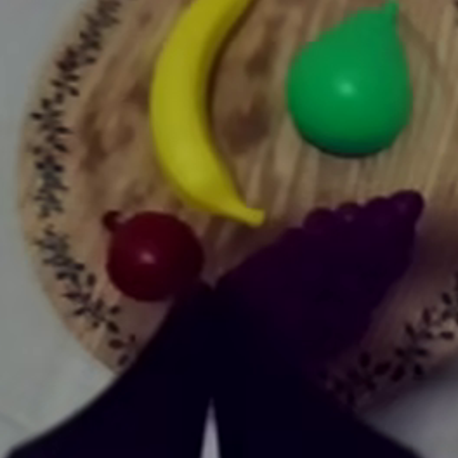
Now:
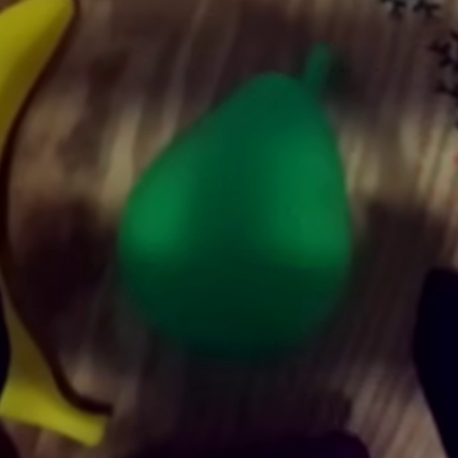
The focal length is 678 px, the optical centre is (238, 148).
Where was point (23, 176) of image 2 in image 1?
[224, 81]
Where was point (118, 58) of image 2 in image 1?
[280, 16]
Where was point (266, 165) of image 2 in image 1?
[362, 39]
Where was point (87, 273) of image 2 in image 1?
[259, 132]
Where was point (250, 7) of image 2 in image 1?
out of view
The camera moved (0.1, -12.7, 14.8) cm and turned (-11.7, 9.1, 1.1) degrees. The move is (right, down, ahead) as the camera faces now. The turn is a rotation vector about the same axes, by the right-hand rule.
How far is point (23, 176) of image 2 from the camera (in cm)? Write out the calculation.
Same point in image 1: (224, 81)
Lens distortion: too large to triangulate
Estimated depth ≈ 22.2 cm
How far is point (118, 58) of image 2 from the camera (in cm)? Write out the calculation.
Same point in image 1: (280, 16)
Lens distortion: small
Corrected for the turn = (280, 16) rotated by (11.7, -9.1, -1.1) degrees = (167, -137)
Disparity in y = -137 − 58 = -195 px
Pixels from centre = -137 − 148 = -285 px
Depth = (focal length × move down − pixels from centre × move ahead) / disparity = (678 × (-12.7) − (-285) × 14.8) / (-195) = (-8610.6 − (-4218)) / (-195) = -4392.6 / (-195) = 22.5 cm
